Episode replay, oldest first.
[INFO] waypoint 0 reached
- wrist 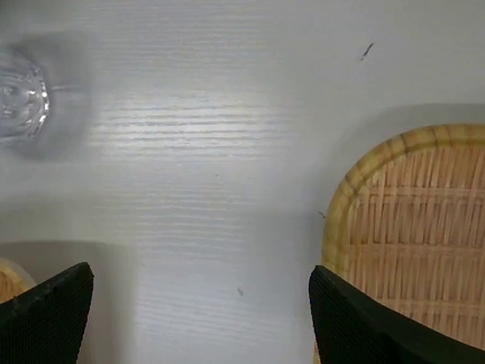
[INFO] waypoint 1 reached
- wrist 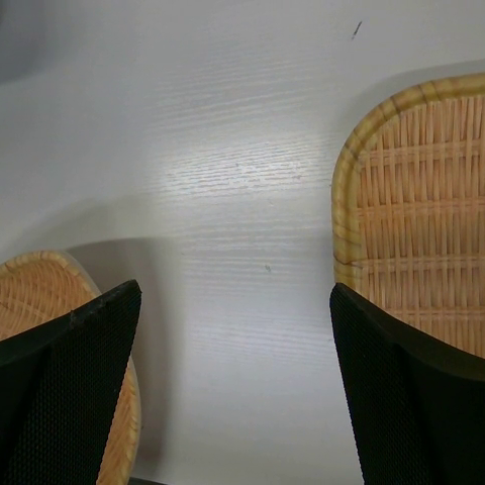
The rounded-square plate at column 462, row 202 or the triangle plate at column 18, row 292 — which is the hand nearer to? the rounded-square plate
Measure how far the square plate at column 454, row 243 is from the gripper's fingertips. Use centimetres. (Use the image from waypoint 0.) 15.8 cm
